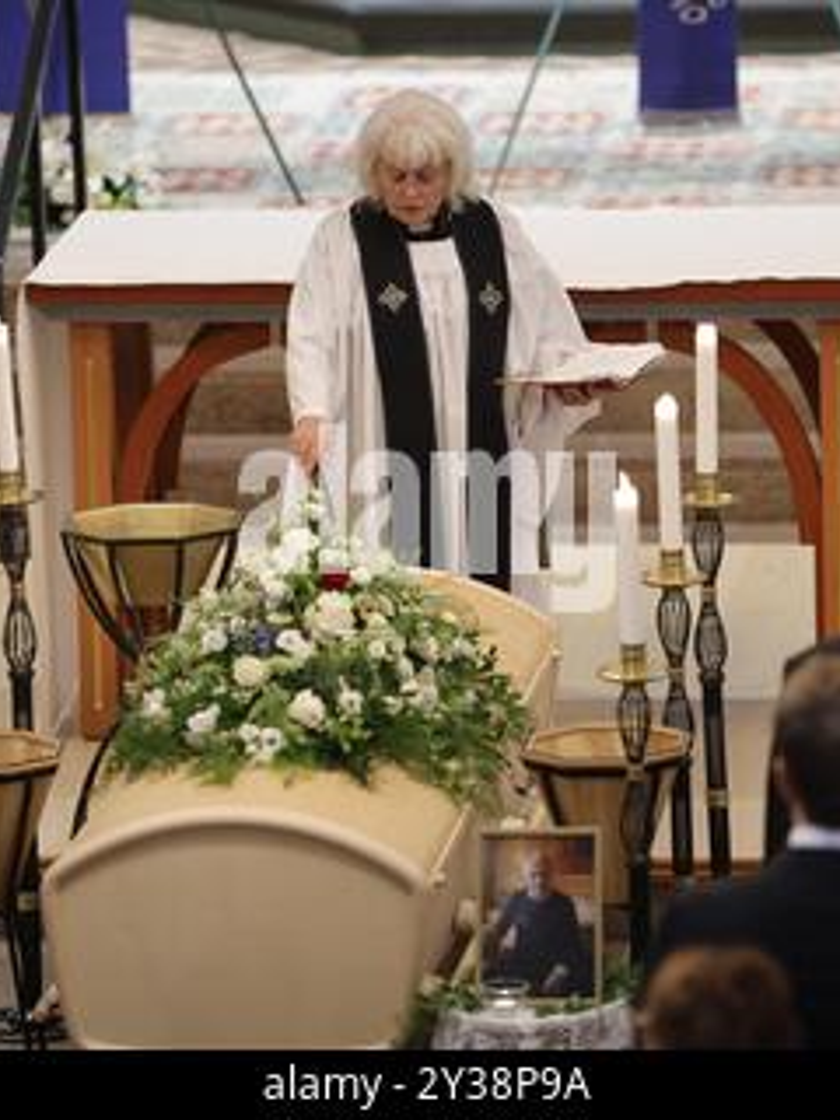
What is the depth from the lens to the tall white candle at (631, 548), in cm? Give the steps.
Edges: (627, 474), (633, 647)
True size parallel to the image plane ≈ 28.3 cm
Apparent size = sqrt((633 - 627)^2 + (647 - 474)^2) = 173 px
Focal length ≈ 8190 px
Depth = focal length * true size / apparent size = 8190 * 28.3 / 173 = 1339.8 cm
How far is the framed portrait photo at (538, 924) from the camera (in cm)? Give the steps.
Edges: (538, 830), (538, 998)
True size parallel to the image plane ≈ 27.2 cm
Apparent size = 998 - 830 = 168 px
Depth = focal length * true size / apparent size = 8190 * 27.2 / 168 = 1326.0 cm
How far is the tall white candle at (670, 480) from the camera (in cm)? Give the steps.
Edges: (665, 392), (671, 550)
True size parallel to the image plane ≈ 26.9 cm
Apparent size = sqrt((671 - 665)^2 + (550 - 392)^2) = 158 px
Depth = focal length * true size / apparent size = 8190 * 26.9 / 158 = 1394.4 cm
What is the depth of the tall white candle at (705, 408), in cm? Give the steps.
Edges: (707, 321), (706, 475)
True size parallel to the image plane ≈ 28.2 cm
Apparent size = sqrt((707 - 706)^2 + (475 - 321)^2) = 154 px
Depth = focal length * true size / apparent size = 8190 * 28.2 / 154 = 1499.7 cm
